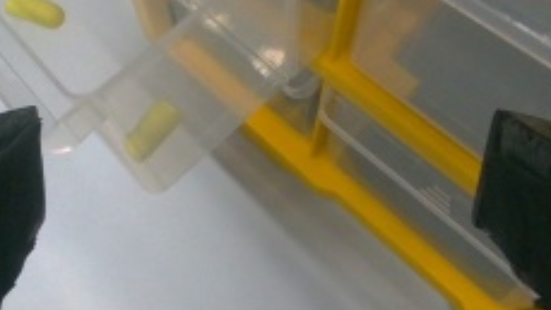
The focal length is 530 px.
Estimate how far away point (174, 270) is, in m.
0.288
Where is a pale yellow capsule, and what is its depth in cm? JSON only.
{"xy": [160, 123], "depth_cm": 14.3}
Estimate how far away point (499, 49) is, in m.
0.139
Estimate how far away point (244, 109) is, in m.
0.180
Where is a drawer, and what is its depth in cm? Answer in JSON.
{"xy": [477, 42], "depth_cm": 14.3}
